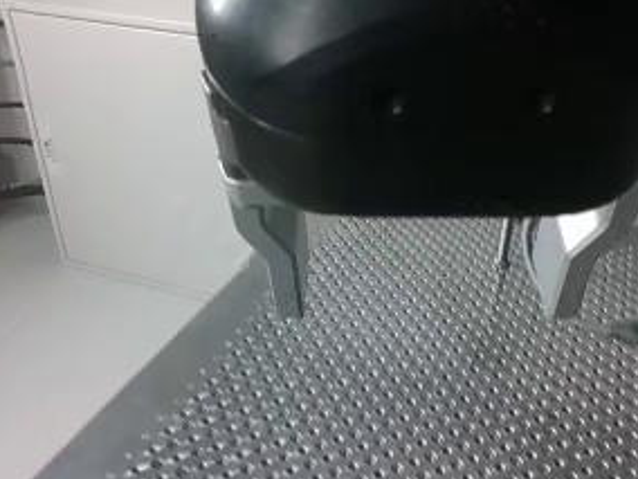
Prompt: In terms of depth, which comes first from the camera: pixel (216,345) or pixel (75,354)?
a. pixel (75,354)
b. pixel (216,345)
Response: b. pixel (216,345)

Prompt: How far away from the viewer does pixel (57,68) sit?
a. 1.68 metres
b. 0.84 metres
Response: a. 1.68 metres

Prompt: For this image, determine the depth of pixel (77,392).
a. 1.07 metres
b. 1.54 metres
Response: b. 1.54 metres

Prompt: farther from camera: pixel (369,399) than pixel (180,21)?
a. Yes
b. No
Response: b. No

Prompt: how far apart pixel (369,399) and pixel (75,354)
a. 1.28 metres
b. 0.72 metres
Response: a. 1.28 metres

